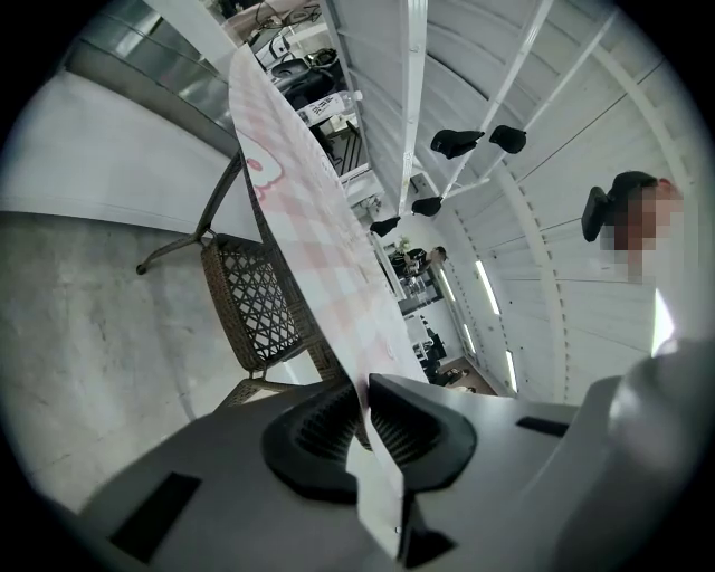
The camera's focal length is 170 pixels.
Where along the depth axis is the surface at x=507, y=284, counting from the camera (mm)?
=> 2665 mm
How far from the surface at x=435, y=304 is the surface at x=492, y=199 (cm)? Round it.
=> 343 cm
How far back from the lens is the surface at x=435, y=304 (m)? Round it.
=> 4.98 m
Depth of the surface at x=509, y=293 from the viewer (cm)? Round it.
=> 267 cm
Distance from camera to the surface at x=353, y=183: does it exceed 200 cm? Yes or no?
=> no
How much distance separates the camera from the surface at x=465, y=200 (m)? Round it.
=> 2.91 m
